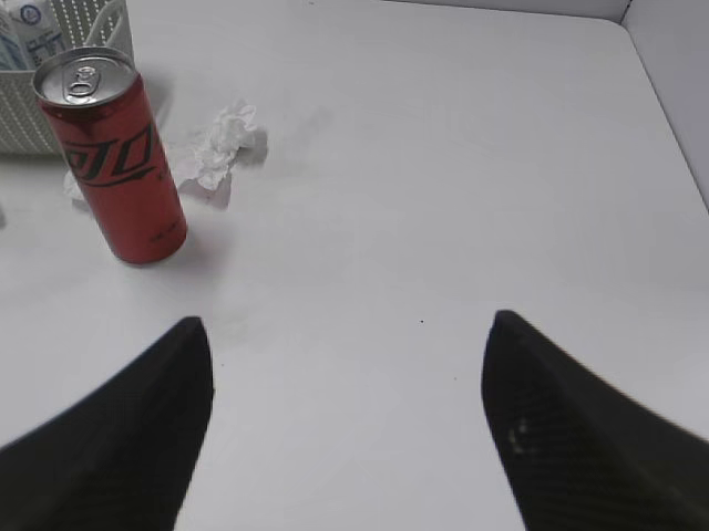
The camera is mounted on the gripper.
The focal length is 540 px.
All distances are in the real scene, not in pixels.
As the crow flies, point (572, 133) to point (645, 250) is 13.9cm.
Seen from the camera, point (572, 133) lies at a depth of 50.4cm.
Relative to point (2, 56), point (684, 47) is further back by 10.0cm.
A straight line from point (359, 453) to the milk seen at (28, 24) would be 38.0cm long.
